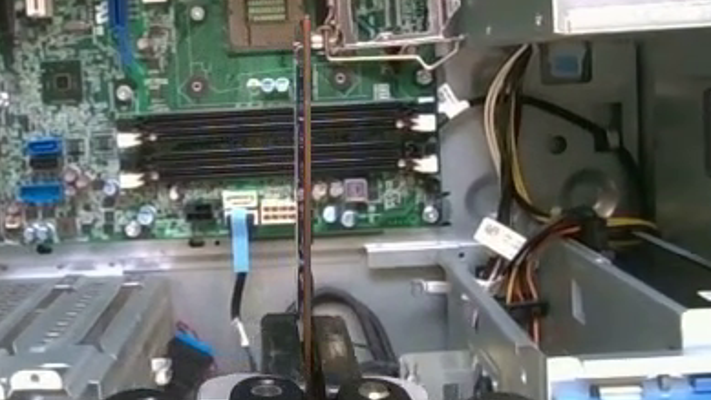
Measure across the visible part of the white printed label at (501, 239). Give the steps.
Real span: about 2.1 cm
Endpoints: (480, 227), (519, 250)
Span in the image = sqrt((519 - 480)^2 + (250 - 227)^2) = 45 px
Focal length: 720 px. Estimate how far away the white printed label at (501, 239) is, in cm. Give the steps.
Distance from the camera = focal length * real span / span in the image = 720 * 2.1 / 45 = 33.6 cm
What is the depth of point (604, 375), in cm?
22.9
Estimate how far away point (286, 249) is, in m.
0.40
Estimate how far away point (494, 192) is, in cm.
38.5
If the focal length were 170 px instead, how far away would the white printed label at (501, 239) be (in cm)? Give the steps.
Distance from the camera = focal length * real span / span in the image = 170 * 2.1 / 45 = 7.9 cm
